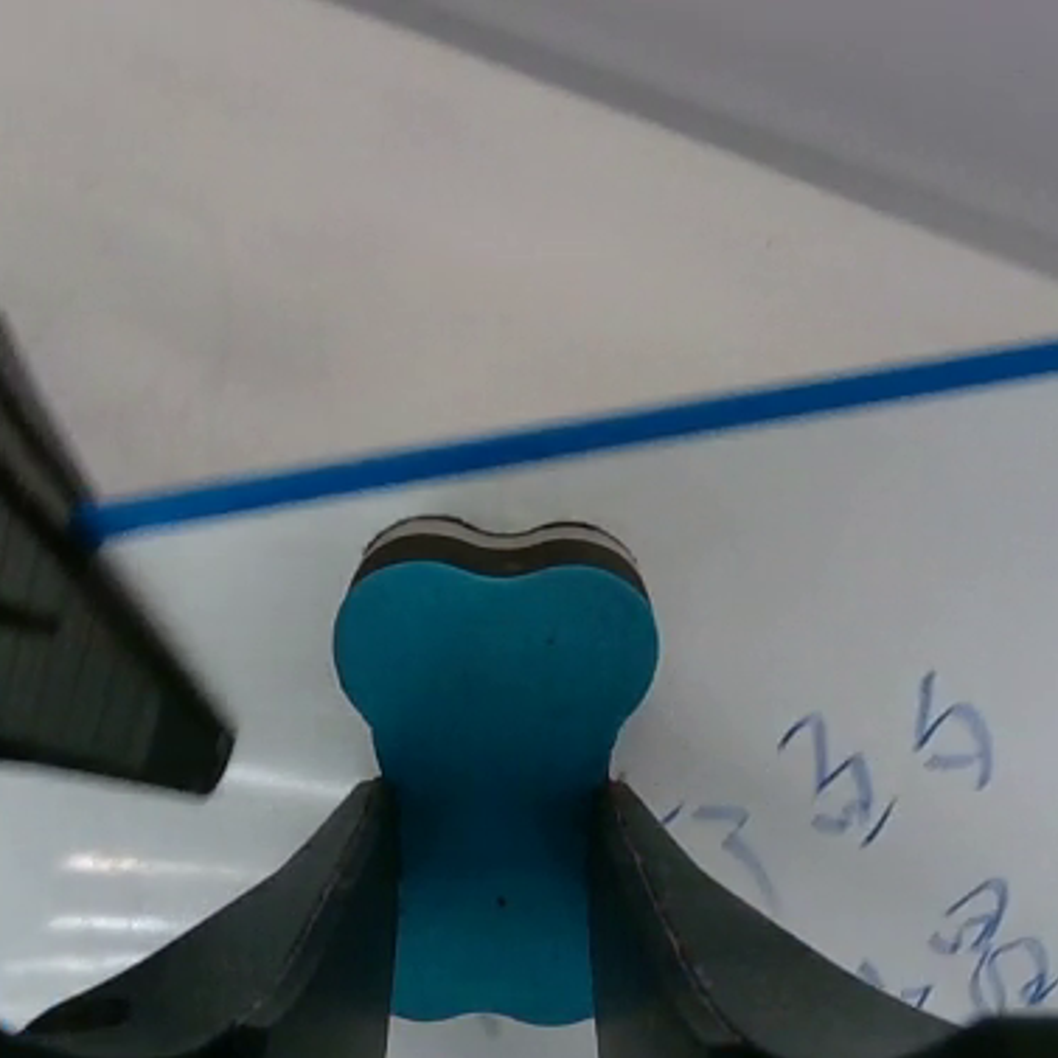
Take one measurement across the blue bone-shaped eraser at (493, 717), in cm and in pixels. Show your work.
Real span: about 6.5 cm
Edges: (480, 1011), (501, 538)
Apparent span = sqrt((501 - 480)^2 + (1011 - 538)^2) = 473 px
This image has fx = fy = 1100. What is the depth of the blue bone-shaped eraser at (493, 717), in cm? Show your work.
Distance = focal length * real span / apparent span = 1100 * 6.5 / 473 = 15.1 cm
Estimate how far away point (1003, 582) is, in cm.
19.8
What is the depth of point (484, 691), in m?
0.138
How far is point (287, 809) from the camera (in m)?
0.194
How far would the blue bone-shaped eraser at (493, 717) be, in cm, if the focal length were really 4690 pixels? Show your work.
Distance = focal length * real span / apparent span = 4690 * 6.5 / 473 = 64.5 cm
